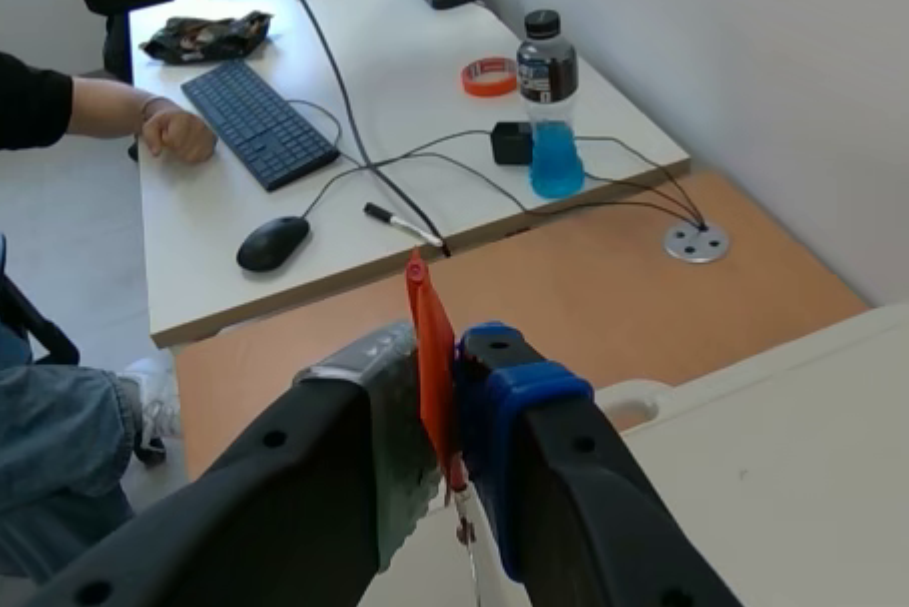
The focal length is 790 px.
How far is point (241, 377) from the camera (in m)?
0.833
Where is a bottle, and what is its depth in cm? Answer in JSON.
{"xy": [545, 59], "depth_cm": 86.2}
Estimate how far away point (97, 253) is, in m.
2.178
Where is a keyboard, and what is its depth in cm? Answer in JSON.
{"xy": [257, 123], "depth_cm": 116.9}
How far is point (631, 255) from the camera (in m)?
0.914
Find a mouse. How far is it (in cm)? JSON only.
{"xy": [269, 247], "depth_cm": 94.2}
